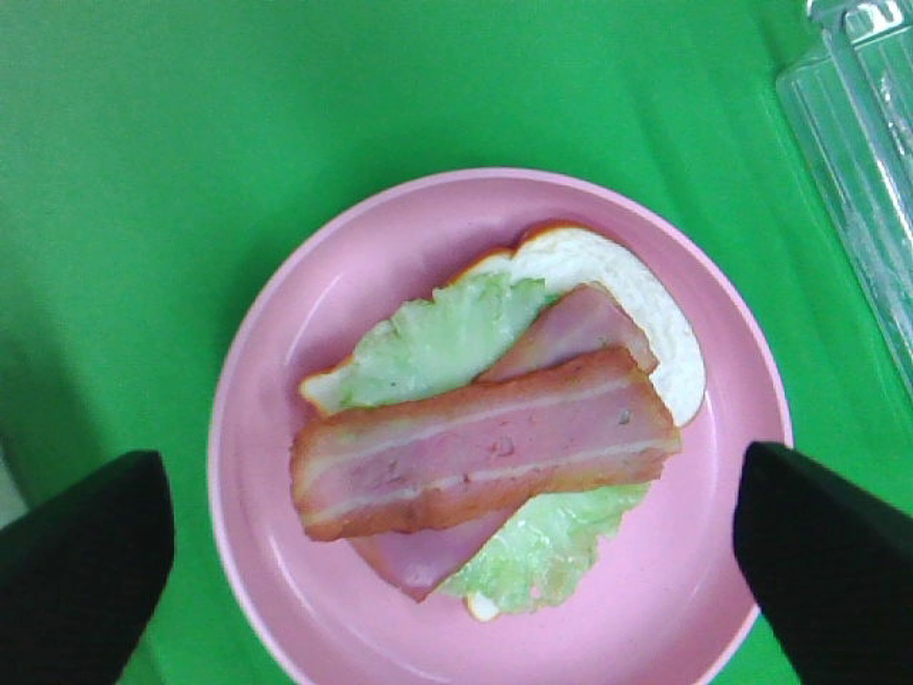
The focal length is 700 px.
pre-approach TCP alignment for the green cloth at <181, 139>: left 4.0 inches, up 1.5 inches
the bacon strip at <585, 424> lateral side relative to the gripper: right
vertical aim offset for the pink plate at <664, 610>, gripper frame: down 5.3 inches
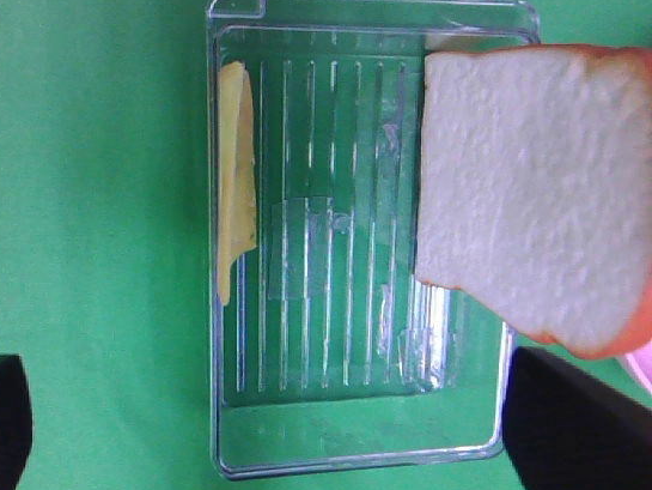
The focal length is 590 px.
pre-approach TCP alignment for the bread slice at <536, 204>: right 3.8 inches, up 0.3 inches
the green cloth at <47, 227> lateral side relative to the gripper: left
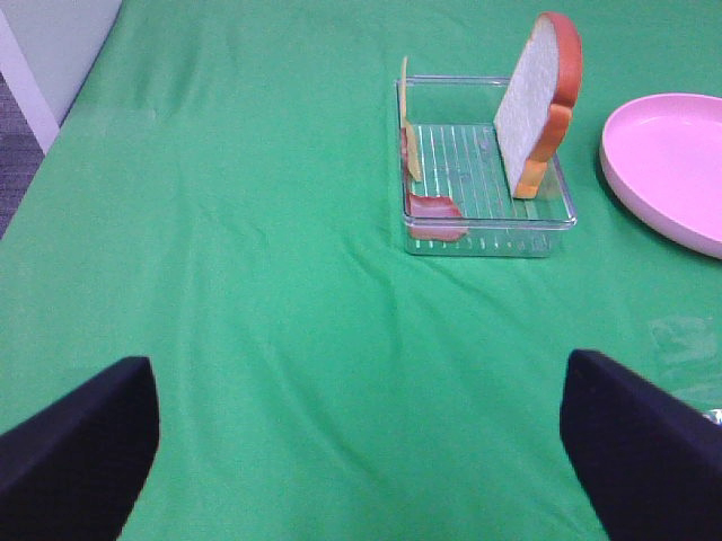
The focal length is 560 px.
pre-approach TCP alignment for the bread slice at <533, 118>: right 5.9 inches, up 0.2 inches
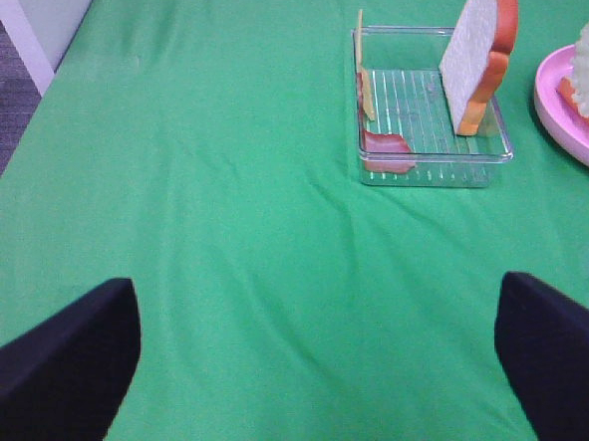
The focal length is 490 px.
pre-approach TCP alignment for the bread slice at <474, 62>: right 6.0 inches, up 0.5 inches
